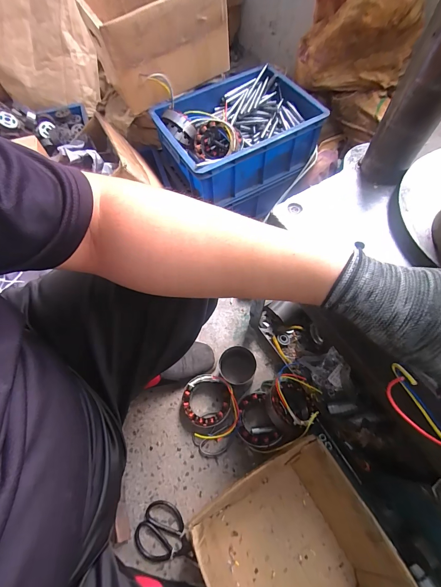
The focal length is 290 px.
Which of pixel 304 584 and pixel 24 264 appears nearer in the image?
pixel 24 264

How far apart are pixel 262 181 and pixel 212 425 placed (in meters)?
0.669

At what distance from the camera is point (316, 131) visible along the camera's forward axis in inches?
31.13

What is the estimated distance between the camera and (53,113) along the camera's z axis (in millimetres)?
1006

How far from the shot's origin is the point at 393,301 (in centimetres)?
22.6

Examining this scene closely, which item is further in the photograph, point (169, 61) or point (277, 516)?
point (169, 61)

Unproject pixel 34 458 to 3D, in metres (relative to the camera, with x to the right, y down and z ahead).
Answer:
(-0.153, 0.136, 0.238)

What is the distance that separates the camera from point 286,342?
772 millimetres

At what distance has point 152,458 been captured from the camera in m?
0.679

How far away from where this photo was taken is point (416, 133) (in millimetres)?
366

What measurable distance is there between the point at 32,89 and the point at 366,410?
1.507 metres

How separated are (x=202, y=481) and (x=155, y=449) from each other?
5.13 inches

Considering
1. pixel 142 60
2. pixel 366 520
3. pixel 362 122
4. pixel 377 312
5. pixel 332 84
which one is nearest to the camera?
pixel 377 312

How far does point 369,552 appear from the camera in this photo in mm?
507

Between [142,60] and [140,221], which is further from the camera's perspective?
[142,60]

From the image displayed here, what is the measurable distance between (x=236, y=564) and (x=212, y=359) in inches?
16.18

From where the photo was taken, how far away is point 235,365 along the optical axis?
758 millimetres

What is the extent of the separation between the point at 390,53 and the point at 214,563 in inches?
49.88

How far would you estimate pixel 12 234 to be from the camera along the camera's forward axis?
214 millimetres

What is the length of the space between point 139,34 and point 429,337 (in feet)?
2.720

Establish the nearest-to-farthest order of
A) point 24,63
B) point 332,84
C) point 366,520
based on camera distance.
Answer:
1. point 366,520
2. point 332,84
3. point 24,63

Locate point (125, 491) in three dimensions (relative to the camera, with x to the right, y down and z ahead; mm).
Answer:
(-213, 443, 649)

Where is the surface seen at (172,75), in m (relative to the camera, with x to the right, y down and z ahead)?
(-0.128, -0.590, 0.784)
